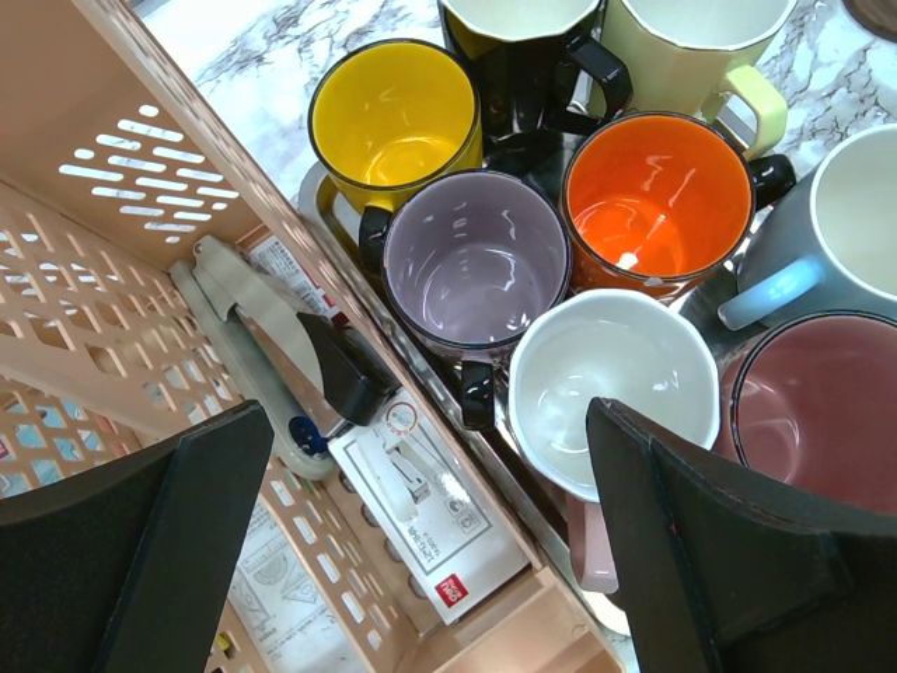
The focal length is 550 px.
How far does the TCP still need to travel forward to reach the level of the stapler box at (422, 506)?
3.4 cm.
